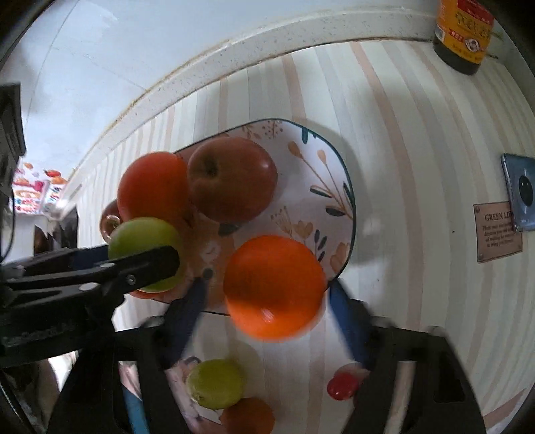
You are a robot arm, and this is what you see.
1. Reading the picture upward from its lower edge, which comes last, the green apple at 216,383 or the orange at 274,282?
the orange
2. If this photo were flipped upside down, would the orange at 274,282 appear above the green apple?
no
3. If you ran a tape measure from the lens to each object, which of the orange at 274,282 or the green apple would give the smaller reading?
the orange
